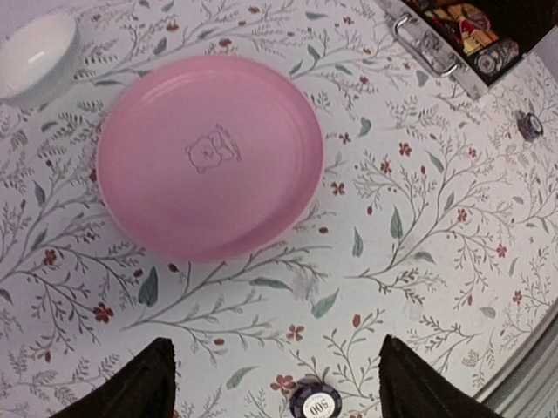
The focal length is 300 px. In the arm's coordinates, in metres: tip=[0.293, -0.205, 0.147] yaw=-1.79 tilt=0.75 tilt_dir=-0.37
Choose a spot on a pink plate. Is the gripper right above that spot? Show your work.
Pink plate: pixel (210, 152)
Going straight down, the gripper lands at: (254, 320)
Offset right in the picture ≈ -0.042 m
Offset up in the picture ≈ 0.141 m
Picture right, in the arm's axes = (cos(yaw), sin(yaw)) = (cos(-1.79), sin(-1.79)) = (-0.217, -0.976)
Picture up, in the arm's axes = (-sin(yaw), cos(yaw)) = (0.976, -0.217)
Move = offset right × picture right + offset up × picture up = -0.042 × (-0.217, -0.976) + 0.141 × (0.976, -0.217) = (0.147, 0.010) m
New position = tip + move = (0.293, -0.205) + (0.147, 0.010) = (0.440, -0.195) m
Length of the move = √(0.147² + 0.010²) = 0.147 m
Lined up (within 0.02 m)? 0.147 ≥ 0.02, so no
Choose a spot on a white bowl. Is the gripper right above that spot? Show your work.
White bowl: pixel (41, 54)
Going straight down, the gripper lands at: (254, 320)
Offset right in the picture ≈ -0.262 m
Offset up in the picture ≈ 0.261 m
Picture right, in the arm's axes = (cos(yaw), sin(yaw)) = (cos(-1.79), sin(-1.79)) = (-0.217, -0.976)
Picture up, in the arm's axes = (-sin(yaw), cos(yaw)) = (0.976, -0.217)
Move = offset right × picture right + offset up × picture up = -0.262 × (-0.217, -0.976) + 0.261 × (0.976, -0.217) = (0.312, 0.199) m
New position = tip + move = (0.293, -0.205) + (0.312, 0.199) = (0.605, -0.006) m
Length of the move = √(0.312² + 0.199²) = 0.370 m
Lined up (within 0.02 m)? 0.370 ≥ 0.02, so no
